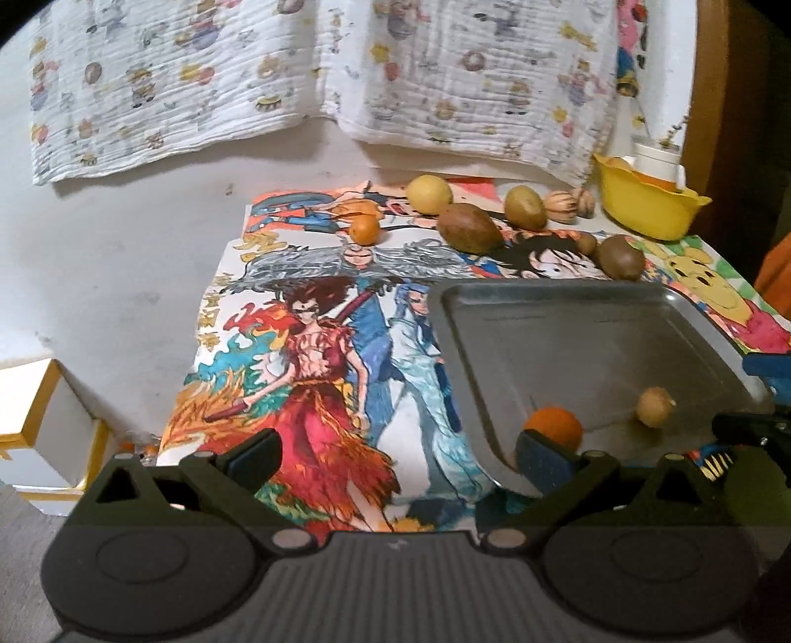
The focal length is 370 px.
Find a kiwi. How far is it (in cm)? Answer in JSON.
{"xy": [465, 226], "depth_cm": 36.3}
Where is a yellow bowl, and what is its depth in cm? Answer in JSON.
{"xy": [657, 213], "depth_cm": 44.0}
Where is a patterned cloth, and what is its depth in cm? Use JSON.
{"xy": [136, 83], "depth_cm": 31.4}
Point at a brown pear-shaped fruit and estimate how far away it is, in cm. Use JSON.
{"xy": [619, 259], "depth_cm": 35.0}
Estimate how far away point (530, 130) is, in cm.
47.8
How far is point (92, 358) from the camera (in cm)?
59.3
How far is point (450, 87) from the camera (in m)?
0.420
